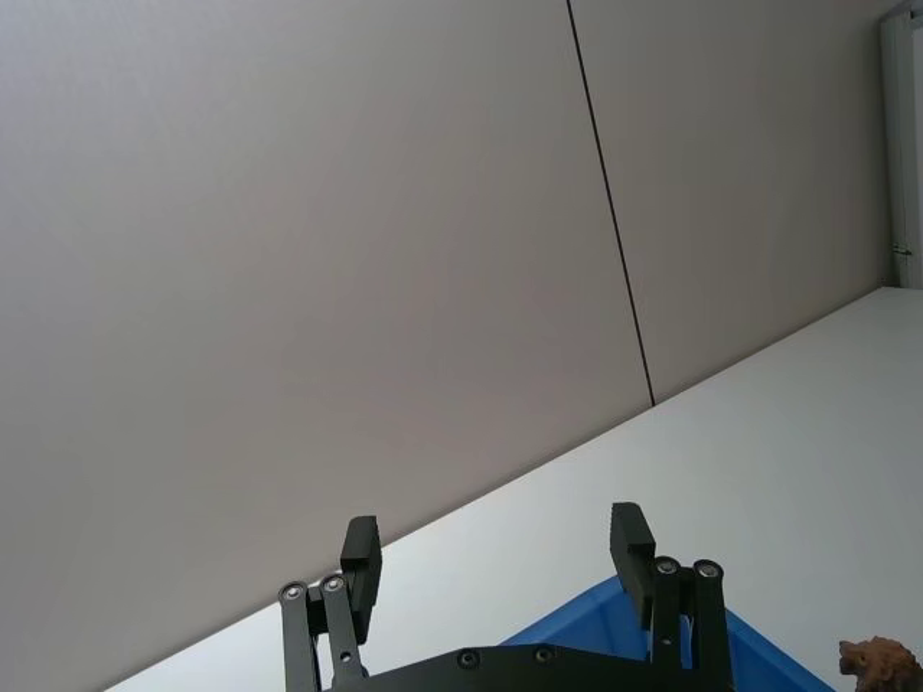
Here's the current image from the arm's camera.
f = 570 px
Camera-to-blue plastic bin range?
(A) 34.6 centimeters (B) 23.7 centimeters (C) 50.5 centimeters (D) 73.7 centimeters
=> (A)
